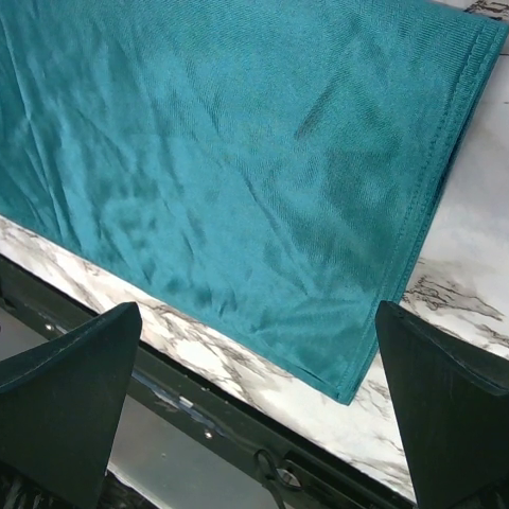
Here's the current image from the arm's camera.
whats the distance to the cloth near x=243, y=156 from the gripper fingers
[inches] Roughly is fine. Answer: 4
